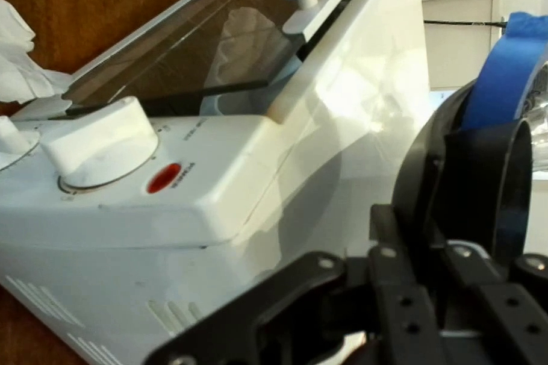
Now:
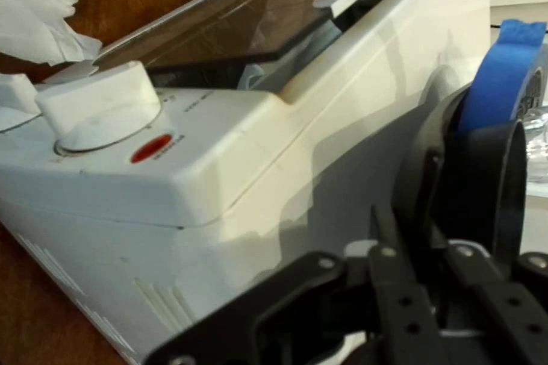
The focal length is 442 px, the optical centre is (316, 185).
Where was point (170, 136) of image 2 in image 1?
[178, 164]
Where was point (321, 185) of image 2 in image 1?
[311, 194]
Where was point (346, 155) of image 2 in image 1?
[327, 163]
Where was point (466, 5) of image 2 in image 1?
[404, 14]
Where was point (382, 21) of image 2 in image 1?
[342, 40]
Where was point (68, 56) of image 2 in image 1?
[38, 92]
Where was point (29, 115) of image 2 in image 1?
[15, 156]
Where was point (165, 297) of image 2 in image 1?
[180, 314]
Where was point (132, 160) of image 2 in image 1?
[149, 190]
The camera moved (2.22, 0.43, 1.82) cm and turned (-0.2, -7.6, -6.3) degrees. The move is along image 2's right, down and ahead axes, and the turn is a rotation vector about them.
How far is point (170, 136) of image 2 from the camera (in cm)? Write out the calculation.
Same point in image 1: (178, 164)
Lens distortion: small
With the camera's turn undone = (178, 164) rotated by (0.2, 7.6, 6.3) degrees = (243, 152)
Parallax in x = 243 − 170 = 73 px
Pixels from centre = 243 − 316 = -73 px
Depth = (focal length × move right − pixels from centre × move ahead) / parallax = (442 × 2.22 − (-73) × 1.82) / 73 = (981.24 − (-132.86)) / 73 = 1114.1 / 73 = 15.3 cm
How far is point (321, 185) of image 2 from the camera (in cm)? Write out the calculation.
Same point in image 1: (311, 194)
Lens distortion: small
With the camera's turn undone = (311, 194) rotated by (0.2, 7.6, 6.3) degrees = (369, 195)
Parallax in x = 369 − 321 = 48 px
Pixels from centre = 369 − 316 = 53 px
Depth = (focal length × move right − pixels from centre × move ahead) / parallax = (442 × 2.22 − 53 × 1.82) / 48 = (981.24 − 96.46) / 48 = 884.78 / 48 = 18.4 cm
